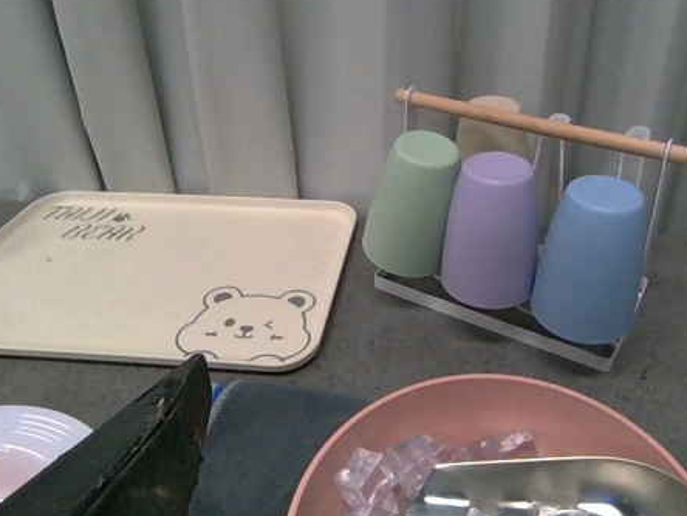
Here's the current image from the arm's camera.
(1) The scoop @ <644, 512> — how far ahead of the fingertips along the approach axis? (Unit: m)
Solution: about 0.104 m
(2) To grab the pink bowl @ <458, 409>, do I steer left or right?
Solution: right
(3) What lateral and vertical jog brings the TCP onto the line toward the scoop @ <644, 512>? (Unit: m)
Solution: right: 0.104 m, then down: 0.182 m
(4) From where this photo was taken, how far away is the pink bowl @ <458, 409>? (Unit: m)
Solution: about 0.361 m
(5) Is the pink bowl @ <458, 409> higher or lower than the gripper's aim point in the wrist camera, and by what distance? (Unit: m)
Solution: down: 0.201 m
